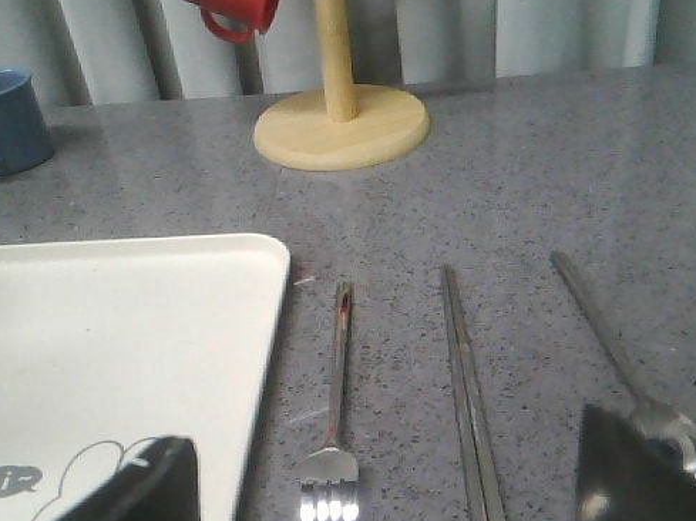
To reach the plate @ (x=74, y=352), the hand has to go left.
The left-right offset of the fork with respect to the end effector is 2.6 cm left.
Looking through the camera, the fork is about 29.9 cm away.
The camera is separated from the plate by 38.6 cm.
